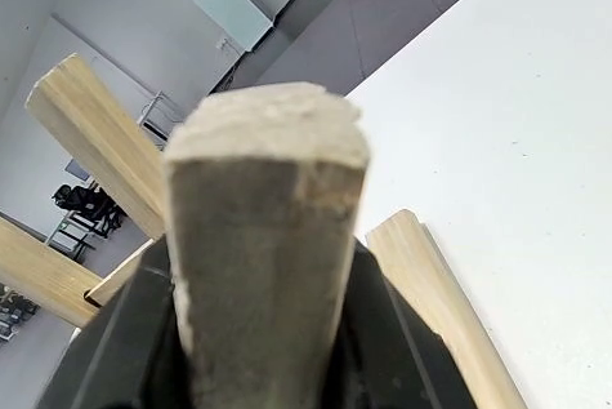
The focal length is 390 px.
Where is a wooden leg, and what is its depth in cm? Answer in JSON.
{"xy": [263, 350], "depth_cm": 6.1}
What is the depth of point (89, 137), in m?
0.200
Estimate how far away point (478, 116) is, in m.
0.274
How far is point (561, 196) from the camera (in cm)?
19.6
